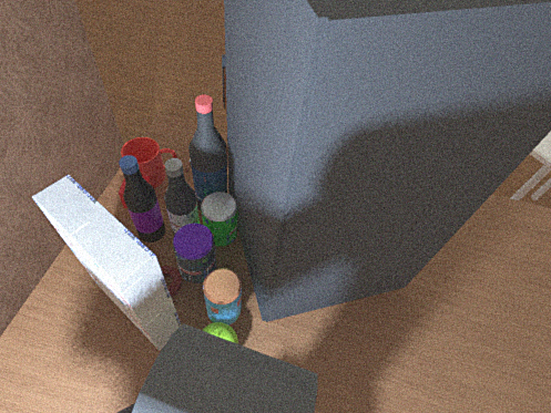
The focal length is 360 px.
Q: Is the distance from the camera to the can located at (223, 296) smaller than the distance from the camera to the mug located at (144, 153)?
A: Yes
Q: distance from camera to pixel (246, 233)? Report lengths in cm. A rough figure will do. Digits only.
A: 71
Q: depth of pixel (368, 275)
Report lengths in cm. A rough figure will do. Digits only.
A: 66
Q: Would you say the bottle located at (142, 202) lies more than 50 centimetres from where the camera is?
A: Yes
